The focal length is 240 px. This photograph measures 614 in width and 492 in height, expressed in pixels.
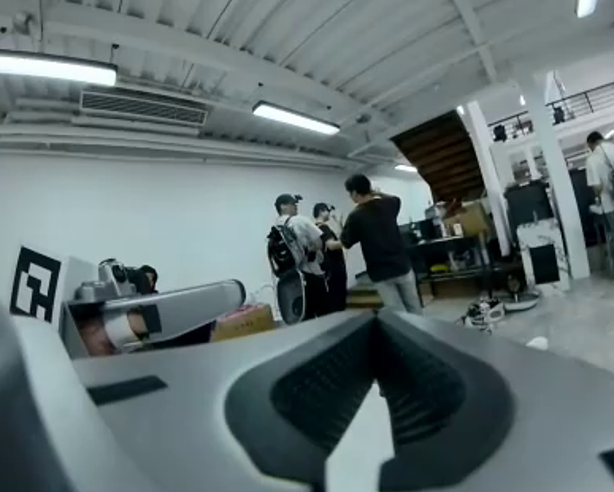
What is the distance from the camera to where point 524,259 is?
74.57 inches

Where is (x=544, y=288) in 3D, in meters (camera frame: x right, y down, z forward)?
(2.431, 0.615, 1.774)

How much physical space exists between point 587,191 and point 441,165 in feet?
8.730

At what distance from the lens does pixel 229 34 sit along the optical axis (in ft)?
4.951

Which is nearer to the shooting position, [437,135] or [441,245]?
[441,245]

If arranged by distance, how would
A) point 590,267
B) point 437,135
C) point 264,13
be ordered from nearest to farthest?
point 264,13 → point 590,267 → point 437,135

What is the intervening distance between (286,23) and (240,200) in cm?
241.9

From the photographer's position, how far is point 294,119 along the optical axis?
2.435m

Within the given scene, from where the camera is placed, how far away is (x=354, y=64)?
1.990 meters

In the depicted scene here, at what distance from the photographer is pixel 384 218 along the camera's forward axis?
1.777m

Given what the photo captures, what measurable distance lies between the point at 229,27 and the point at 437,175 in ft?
14.087

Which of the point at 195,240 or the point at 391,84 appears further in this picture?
the point at 195,240

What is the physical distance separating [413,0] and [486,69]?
1.377m

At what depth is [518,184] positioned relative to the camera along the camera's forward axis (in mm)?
2226

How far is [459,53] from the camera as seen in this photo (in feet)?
5.464

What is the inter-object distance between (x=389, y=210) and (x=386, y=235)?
209 mm

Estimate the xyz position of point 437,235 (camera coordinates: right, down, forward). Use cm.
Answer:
(215.7, -10.6, 363.1)

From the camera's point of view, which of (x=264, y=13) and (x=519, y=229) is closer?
(x=264, y=13)

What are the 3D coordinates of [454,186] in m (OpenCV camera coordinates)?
(2.992, -1.147, 4.147)

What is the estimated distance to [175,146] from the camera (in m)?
2.601

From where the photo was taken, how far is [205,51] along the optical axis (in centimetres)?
153.1

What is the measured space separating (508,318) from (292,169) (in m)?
3.712

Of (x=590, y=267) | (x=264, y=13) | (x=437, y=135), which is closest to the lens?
(x=264, y=13)
